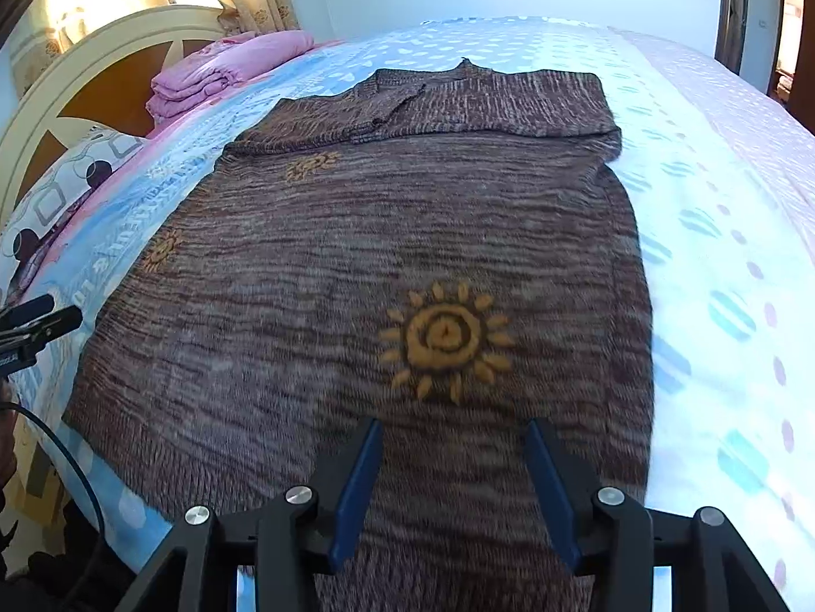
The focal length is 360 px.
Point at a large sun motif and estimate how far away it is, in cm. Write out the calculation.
Pixel: (446, 338)
Opposite edges: (391, 343), (513, 343)
Span in pixels = 513 - 391 = 122 px
Physical span ≈ 5.1 cm
Distance = focal length × physical span / span in pixels = 360 × 5.1 / 122 = 15.0 cm
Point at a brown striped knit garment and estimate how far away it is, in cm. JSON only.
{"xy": [413, 251], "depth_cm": 18.0}
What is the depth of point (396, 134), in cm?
27.4
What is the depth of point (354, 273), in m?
0.178
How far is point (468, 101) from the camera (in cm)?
29.8
